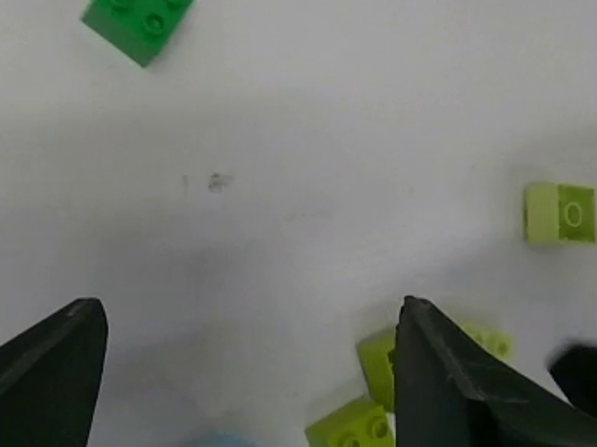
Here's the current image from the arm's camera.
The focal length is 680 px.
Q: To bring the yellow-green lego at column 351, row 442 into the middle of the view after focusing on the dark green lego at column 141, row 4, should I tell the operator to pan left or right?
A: right
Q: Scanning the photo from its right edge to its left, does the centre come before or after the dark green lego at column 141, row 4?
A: before
